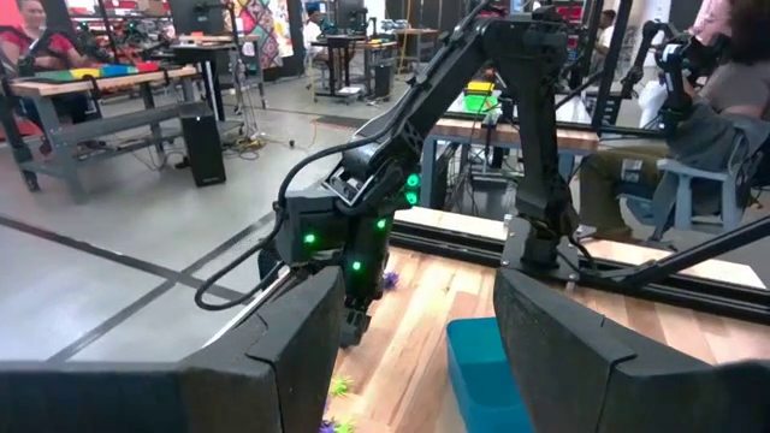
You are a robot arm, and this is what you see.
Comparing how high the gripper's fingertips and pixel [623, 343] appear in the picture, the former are higher.
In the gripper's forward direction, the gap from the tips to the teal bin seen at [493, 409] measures 0.198 metres.
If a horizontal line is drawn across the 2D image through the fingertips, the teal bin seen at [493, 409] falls below it.
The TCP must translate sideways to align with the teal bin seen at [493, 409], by 0.094 metres to the right.
